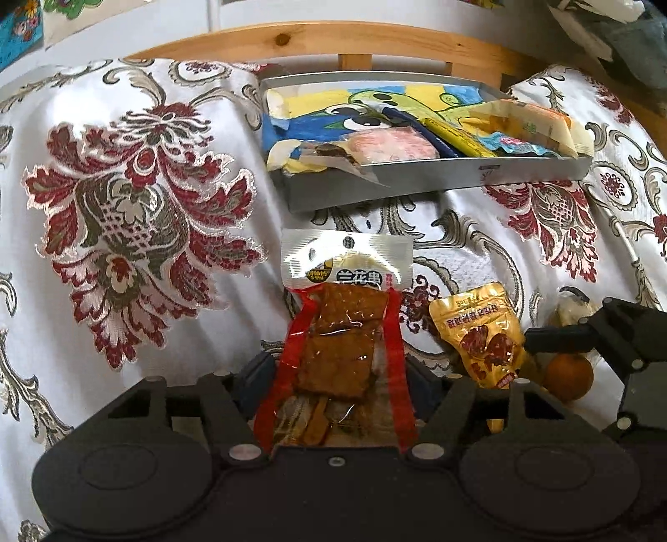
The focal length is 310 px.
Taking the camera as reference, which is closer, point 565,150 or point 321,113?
point 565,150

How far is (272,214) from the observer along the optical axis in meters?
0.191

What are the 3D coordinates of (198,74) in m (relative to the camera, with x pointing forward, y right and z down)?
(0.221, -0.130, -0.200)

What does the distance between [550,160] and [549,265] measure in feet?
0.356

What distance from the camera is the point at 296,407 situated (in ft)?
0.473

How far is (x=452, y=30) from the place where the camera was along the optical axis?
36.9cm

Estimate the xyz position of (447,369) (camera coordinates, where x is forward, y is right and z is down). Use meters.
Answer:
(0.166, 0.063, 0.047)

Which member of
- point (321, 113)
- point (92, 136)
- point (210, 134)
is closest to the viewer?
point (92, 136)

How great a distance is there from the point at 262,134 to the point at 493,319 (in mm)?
223

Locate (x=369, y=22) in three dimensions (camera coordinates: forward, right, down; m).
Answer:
(0.332, 0.046, -0.387)

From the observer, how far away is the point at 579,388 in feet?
0.495

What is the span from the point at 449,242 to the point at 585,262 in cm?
15.5

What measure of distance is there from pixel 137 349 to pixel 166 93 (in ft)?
0.709

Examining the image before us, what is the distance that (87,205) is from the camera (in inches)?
4.91

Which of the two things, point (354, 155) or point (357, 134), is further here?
point (357, 134)

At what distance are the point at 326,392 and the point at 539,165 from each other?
0.912 ft

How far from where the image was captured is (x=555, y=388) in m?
0.161

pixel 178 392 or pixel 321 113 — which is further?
pixel 321 113

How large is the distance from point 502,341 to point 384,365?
8.2cm

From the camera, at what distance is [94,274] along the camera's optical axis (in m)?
0.118

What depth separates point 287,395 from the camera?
145 millimetres

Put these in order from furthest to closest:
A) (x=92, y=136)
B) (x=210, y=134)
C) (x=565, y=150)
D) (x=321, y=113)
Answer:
(x=321, y=113) → (x=565, y=150) → (x=210, y=134) → (x=92, y=136)

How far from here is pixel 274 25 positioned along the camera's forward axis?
306 mm
